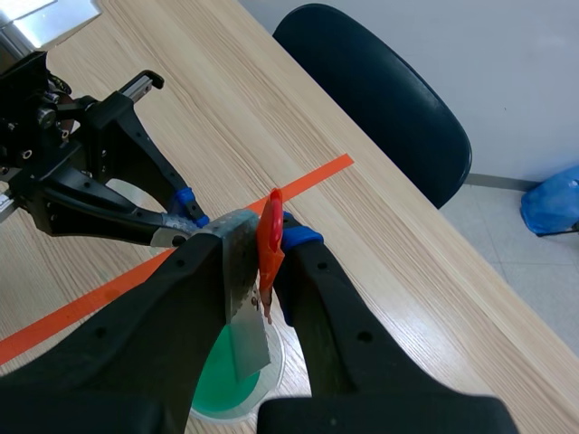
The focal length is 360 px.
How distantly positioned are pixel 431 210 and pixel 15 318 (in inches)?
21.00

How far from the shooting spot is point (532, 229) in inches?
65.56

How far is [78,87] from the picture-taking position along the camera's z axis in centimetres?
46.8

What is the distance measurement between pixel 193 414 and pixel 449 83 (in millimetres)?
1175

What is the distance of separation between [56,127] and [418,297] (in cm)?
43.1

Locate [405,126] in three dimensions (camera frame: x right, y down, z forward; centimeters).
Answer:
(18.2, -14.6, 58.0)

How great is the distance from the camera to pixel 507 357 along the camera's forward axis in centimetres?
46.2

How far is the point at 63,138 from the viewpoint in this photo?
21.1 centimetres

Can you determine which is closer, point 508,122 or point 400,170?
point 400,170

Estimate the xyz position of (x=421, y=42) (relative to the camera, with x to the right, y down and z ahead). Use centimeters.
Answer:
(35.8, -49.1, 99.4)

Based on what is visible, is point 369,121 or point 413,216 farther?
point 369,121

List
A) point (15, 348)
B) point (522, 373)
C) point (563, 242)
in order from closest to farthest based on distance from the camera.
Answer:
point (15, 348) → point (522, 373) → point (563, 242)

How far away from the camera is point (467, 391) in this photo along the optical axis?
16.56 inches

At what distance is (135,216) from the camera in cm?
19.9

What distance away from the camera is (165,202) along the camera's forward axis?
0.775 ft

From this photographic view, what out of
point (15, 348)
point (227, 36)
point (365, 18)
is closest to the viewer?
point (15, 348)

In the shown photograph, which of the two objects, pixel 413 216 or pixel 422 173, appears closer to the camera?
pixel 413 216

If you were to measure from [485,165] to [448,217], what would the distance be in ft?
0.936

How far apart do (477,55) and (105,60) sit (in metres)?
1.017

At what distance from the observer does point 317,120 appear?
0.571 m

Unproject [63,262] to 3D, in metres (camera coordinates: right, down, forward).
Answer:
(-0.238, 0.049, 0.360)

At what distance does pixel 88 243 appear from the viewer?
37.6 centimetres

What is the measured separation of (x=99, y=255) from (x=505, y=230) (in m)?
1.702
